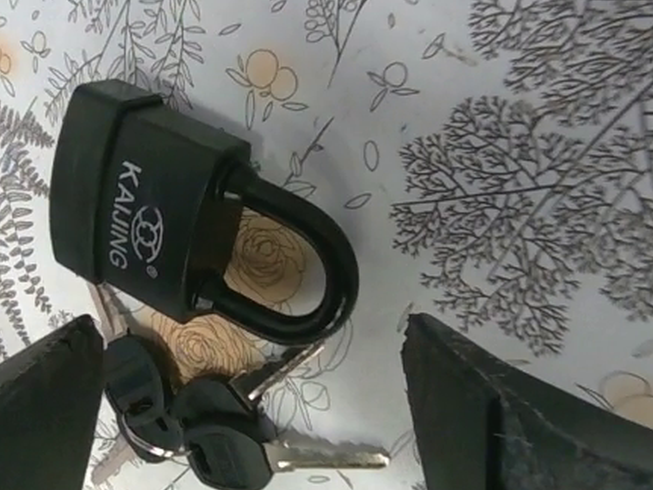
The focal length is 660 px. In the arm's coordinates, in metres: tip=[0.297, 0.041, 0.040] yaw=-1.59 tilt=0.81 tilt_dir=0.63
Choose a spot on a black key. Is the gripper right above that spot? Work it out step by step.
Black key: at (229, 463)
Spot straight below the gripper: (324, 288)
Error right in the image ~ -0.026 m
Error up in the image ~ -0.058 m
Image right, in the arm's axes = (cos(yaw), sin(yaw)) = (cos(-1.59), sin(-1.59)) = (-0.019, -1.000)
Image up, in the arm's axes = (-sin(yaw), cos(yaw)) = (1.000, -0.019)
Move = error right * image right + error up * image up = -0.026 * (-0.019, -1.000) + (-0.058) * (1.000, -0.019) = (-0.058, 0.027) m
New position = tip + move = (0.297, 0.041) + (-0.058, 0.027) = (0.239, 0.068) m
Length of the move = sqrt((-0.058)**2 + 0.027**2) = 0.064 m
Lined up (within 0.02 m)? 0.064 >= 0.02, so no
